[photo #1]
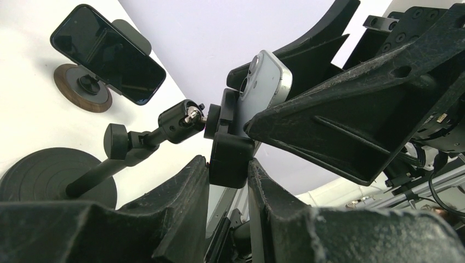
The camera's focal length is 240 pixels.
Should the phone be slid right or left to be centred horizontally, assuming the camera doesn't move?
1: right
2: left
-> 1
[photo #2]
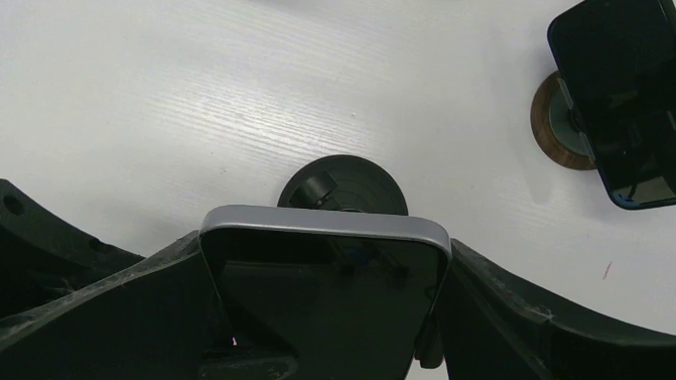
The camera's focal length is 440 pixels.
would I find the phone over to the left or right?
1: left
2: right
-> 2
